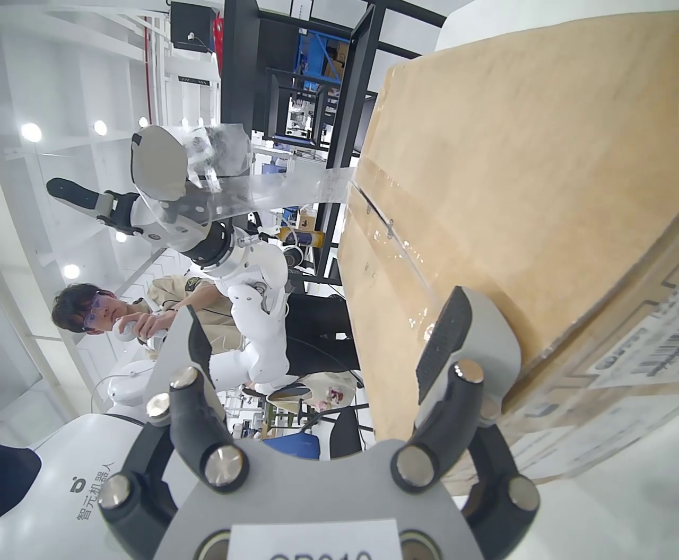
the surface at 162,409 depth (from camera)	7.4 cm
less depth (the box at 503,186 vs the surface at 546,502)	the box at 503,186
the surface at 510,55 range from camera	9.8 cm
